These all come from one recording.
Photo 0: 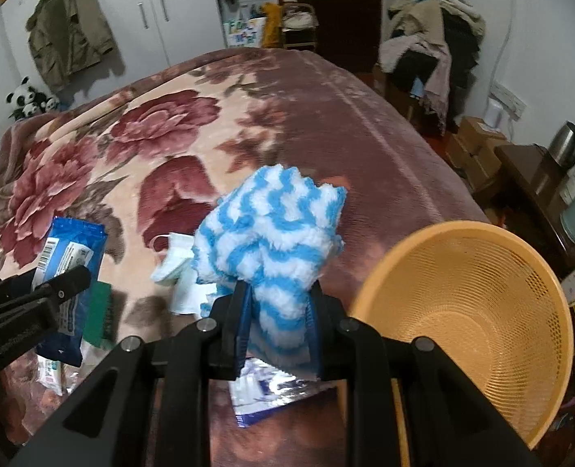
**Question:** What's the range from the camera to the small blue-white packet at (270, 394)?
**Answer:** Around 24.1 centimetres.

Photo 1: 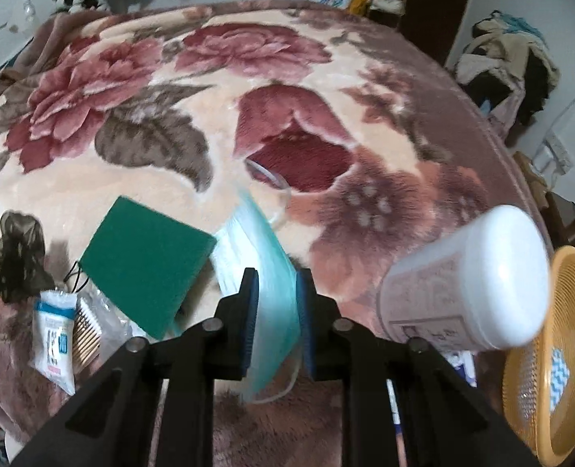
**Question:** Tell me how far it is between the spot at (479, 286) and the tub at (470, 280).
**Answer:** About 0.8 centimetres.

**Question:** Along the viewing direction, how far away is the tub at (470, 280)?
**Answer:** I'd say 12.0 centimetres.

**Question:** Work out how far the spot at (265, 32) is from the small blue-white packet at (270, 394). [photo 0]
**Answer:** About 176.1 centimetres apart.

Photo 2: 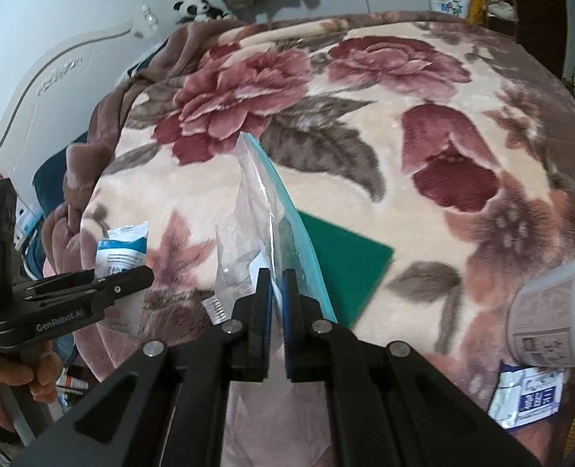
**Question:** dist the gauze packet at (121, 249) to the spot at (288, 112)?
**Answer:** Best guess: 44.2 centimetres.

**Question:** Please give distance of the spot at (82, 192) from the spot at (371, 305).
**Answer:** Best guess: 71.3 centimetres.

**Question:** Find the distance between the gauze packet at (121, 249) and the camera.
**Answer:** I'd say 17.6 centimetres.

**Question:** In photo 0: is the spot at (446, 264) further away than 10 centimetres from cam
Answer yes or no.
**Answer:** yes

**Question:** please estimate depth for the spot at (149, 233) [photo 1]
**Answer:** I'd estimate 21.1 centimetres.

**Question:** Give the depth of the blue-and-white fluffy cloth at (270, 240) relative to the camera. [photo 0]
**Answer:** The blue-and-white fluffy cloth at (270, 240) sits about 11.1 centimetres away.

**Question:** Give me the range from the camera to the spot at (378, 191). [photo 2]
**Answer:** Close to 32.1 centimetres.

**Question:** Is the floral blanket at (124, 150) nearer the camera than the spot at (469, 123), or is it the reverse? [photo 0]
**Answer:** The floral blanket at (124, 150) is closest.

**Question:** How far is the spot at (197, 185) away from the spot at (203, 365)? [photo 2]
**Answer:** It's about 41.9 centimetres.

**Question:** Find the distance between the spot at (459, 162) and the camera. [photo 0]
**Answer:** It's 115.7 centimetres away.

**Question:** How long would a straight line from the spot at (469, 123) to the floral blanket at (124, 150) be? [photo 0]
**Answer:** I'd say 157.3 centimetres.

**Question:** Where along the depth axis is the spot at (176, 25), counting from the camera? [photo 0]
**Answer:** Roughly 102.9 centimetres from the viewpoint.

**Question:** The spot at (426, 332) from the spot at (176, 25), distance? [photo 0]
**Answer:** Looks like 181.0 centimetres.

